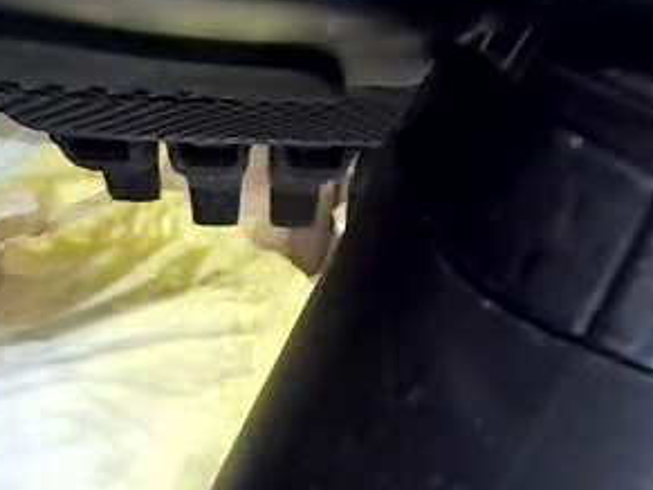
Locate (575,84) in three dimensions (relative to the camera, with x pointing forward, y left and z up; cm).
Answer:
(4.7, -1.6, 1.0)

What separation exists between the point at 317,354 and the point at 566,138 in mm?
21

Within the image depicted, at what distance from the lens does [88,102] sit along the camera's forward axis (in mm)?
73

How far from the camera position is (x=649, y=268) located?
43 mm

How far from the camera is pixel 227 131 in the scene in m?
0.083

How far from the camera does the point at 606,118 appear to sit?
4.6cm

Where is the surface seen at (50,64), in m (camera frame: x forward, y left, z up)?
(0.061, 0.025, 0.016)

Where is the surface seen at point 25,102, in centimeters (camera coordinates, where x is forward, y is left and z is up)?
(7.4, 3.3, 1.5)

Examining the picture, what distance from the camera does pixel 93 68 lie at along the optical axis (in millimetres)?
62

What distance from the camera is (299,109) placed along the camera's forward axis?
0.075m

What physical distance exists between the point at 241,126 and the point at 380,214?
1.48 inches

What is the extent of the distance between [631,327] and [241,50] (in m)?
0.037

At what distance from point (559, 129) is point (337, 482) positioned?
0.027 meters

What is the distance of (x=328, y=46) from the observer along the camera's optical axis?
57 mm

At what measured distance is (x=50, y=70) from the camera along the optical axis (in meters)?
0.063

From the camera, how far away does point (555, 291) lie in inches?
1.67
